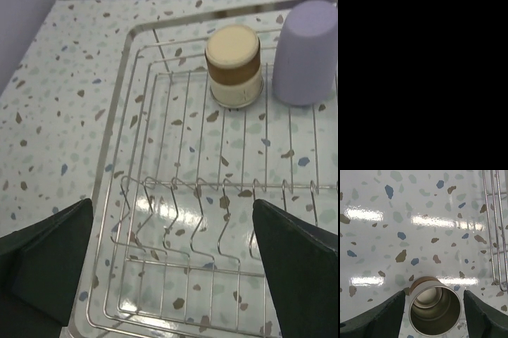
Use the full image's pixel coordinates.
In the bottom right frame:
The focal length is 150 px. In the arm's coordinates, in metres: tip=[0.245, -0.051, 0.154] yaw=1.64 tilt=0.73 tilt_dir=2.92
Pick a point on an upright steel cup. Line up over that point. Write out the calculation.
Upright steel cup: pixel (435, 311)
Spot straight below the gripper: (418, 267)
Gap right in the picture ≈ 0.028 m
Gap up in the picture ≈ -0.080 m
Picture right, in the arm's axes = (cos(yaw), sin(yaw)) = (cos(1.64), sin(1.64)) = (-0.069, 0.998)
Picture up, in the arm's axes = (-sin(yaw), cos(yaw)) = (-0.998, -0.069)
Move = gap right × picture right + gap up × picture up = 0.028 × (-0.069, 0.998) + (-0.080) × (-0.998, -0.069) = (0.078, 0.033) m
New position = tip + move = (0.245, -0.051) + (0.078, 0.033) = (0.323, -0.018) m
Length of the move = √(0.078² + 0.033²) = 0.085 m
Already lined up (within 0.02 m)? 0.085 ≥ 0.02, so no
